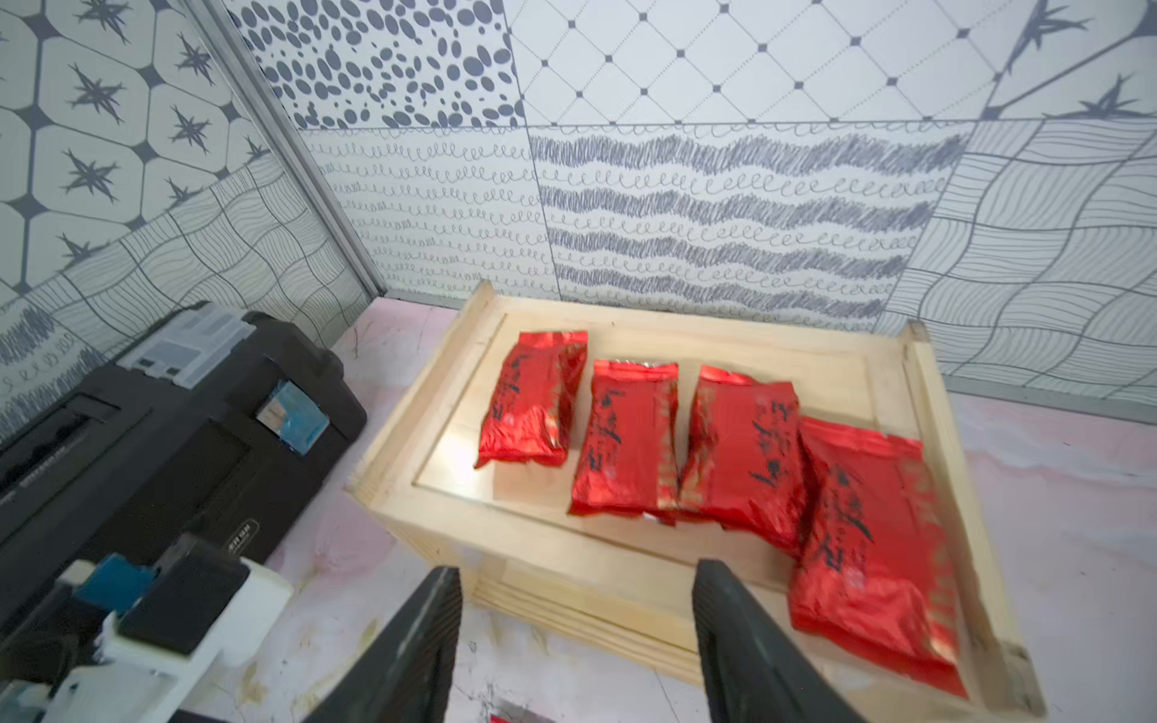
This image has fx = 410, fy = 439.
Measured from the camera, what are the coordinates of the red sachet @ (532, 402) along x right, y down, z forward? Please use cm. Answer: (-2.3, 2.6, 23.4)
